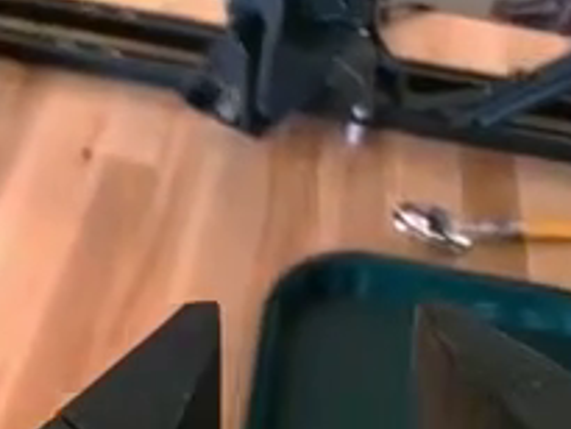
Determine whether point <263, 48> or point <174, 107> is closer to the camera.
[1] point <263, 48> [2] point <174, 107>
[1]
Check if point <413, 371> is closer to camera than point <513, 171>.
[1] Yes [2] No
[1]
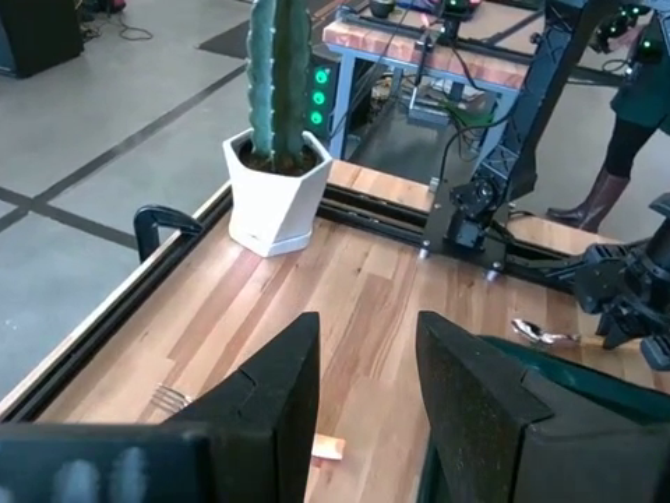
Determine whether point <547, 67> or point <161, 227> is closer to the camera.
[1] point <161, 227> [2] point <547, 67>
[2]
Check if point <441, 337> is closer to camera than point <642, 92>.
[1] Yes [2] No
[1]
